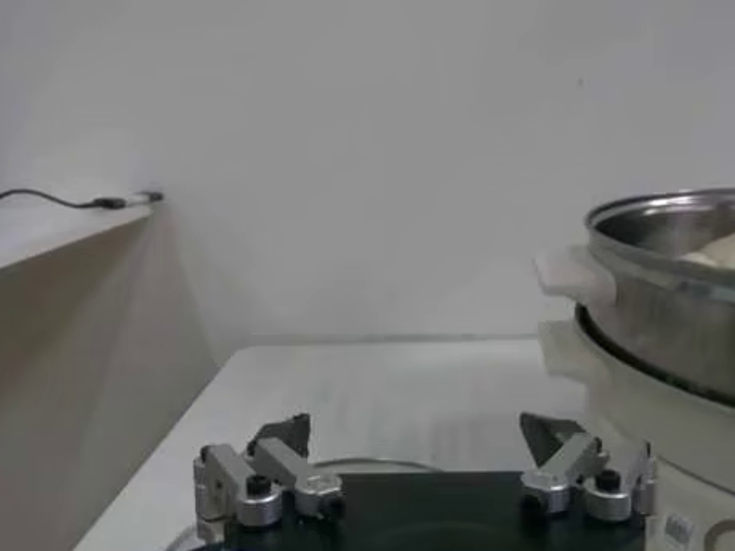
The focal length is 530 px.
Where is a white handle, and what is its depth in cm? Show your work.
Pixel: (574, 277)
Endpoints: (538, 279), (611, 274)
Size in the image = sqrt((611 - 538)**2 + (279 - 274)**2) = 73 px
Real size ~ 4.5 cm
Depth = focal length * real size / size in the image = 530 * 4.5 / 73 = 32.7 cm
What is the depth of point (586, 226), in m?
0.367
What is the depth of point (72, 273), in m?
0.738
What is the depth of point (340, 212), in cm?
68.1
